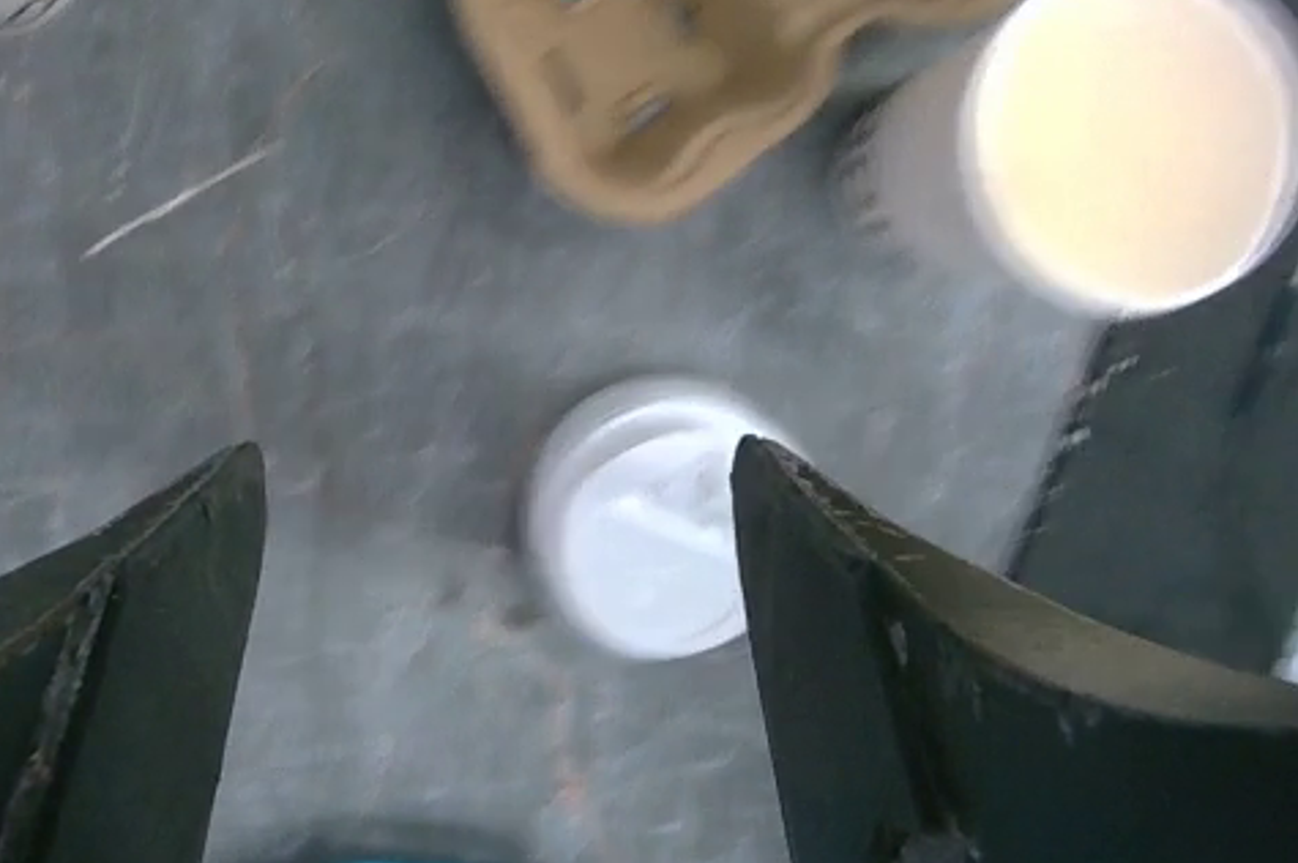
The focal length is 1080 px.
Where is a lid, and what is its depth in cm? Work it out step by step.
Position in the image: (646, 525)
Edge pixels: (615, 653), (674, 378)
Apparent size = sqrt((674 - 615)^2 + (653 - 378)^2) = 281 px
Actual size: about 9.0 cm
Distance = focal length * actual size / apparent size = 1080 * 9.0 / 281 = 34.6 cm
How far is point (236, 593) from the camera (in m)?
0.13
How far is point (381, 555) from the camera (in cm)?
35.7
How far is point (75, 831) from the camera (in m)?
0.08
